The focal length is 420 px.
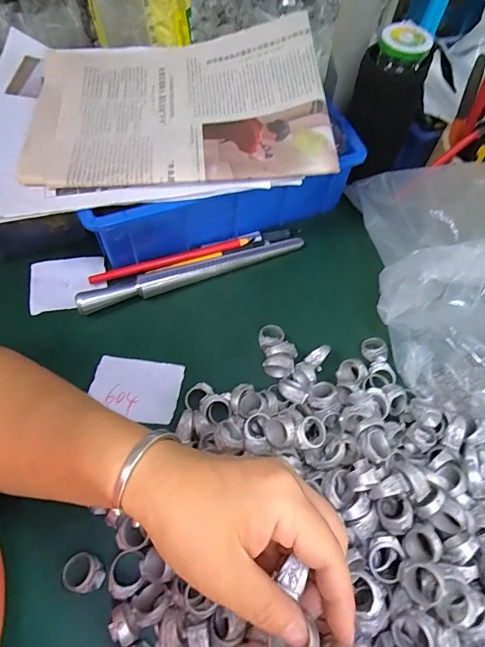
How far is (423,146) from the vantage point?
47.5cm

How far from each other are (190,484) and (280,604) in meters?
0.069

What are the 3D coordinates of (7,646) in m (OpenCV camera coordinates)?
(-0.154, 0.211, 0.288)

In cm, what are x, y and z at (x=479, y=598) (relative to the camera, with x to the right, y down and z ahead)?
(14.9, 17.2, 26.6)

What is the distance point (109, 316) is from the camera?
415 mm

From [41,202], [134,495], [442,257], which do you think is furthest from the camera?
[41,202]

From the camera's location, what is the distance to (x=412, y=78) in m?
0.396

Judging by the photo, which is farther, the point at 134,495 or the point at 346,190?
the point at 346,190

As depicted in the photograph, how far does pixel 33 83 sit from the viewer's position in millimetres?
465

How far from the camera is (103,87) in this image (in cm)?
43.0

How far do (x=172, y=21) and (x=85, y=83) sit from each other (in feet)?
4.054

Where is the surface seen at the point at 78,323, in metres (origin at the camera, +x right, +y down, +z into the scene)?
(-0.160, 0.000, 0.413)

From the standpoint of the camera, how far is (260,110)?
0.406 m

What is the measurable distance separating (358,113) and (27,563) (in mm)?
524

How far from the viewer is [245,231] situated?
0.462 metres

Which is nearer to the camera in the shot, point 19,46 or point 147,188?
point 147,188

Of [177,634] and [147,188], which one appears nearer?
[177,634]

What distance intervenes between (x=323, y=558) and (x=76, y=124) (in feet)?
1.343

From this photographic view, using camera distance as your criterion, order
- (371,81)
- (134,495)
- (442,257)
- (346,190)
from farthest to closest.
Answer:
1. (346,190)
2. (371,81)
3. (442,257)
4. (134,495)

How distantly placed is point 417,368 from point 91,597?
0.309 metres

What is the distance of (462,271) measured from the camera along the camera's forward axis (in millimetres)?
305

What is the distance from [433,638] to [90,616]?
22.2 cm

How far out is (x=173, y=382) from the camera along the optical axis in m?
0.381
